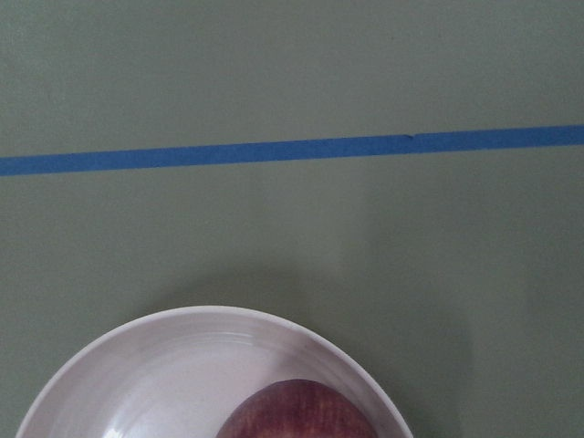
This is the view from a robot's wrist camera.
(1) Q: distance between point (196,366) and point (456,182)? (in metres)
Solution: about 0.161 metres
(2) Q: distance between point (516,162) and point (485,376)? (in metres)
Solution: about 0.108 metres
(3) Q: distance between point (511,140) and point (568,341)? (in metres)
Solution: about 0.104 metres
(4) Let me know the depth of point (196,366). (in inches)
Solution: about 8.4 inches
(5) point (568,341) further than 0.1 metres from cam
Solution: yes
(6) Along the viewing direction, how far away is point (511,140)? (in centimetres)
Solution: about 21.3 centimetres
